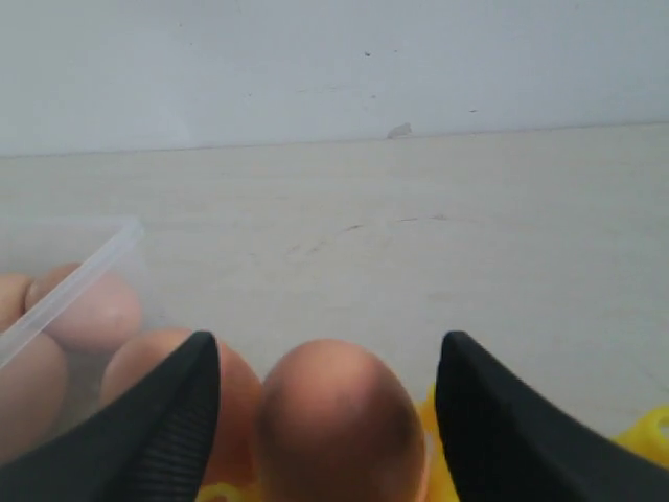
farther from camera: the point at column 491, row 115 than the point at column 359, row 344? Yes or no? Yes.
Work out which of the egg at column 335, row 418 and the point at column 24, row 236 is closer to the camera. The egg at column 335, row 418.
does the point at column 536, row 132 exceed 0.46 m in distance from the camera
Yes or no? No.
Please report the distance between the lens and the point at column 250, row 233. 0.336 m.
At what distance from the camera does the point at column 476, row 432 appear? 0.097 m.
